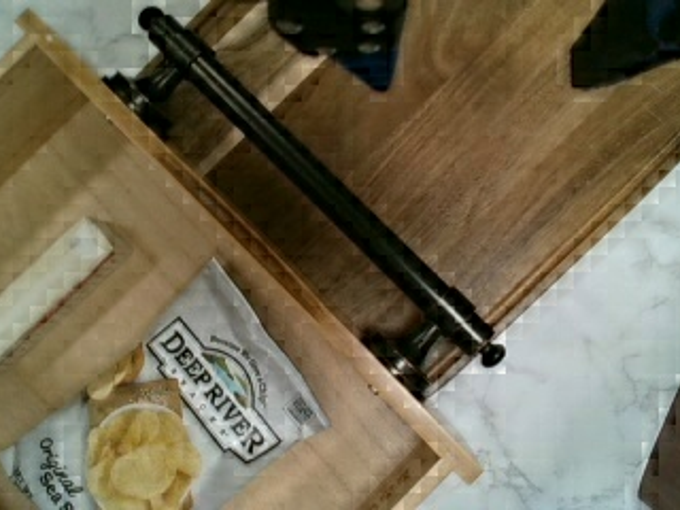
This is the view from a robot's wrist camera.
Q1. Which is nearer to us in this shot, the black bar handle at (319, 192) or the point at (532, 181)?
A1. the black bar handle

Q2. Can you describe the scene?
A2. A light wooden drawer or tray with a dark bar handle holds a Deep River chip bag and a pale block-like object. Beside it is a brown wooden surface on a white marble-patterned tabletop. Dark gripper fingers show at the top edge.

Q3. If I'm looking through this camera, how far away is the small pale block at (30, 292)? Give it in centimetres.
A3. approximately 41.8 centimeters

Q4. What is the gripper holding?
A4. The gripper doesn't appear to be holding anything.

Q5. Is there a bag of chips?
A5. Yes, a Deep River bag.

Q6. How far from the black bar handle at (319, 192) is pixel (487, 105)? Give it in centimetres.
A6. approximately 14.9 centimeters

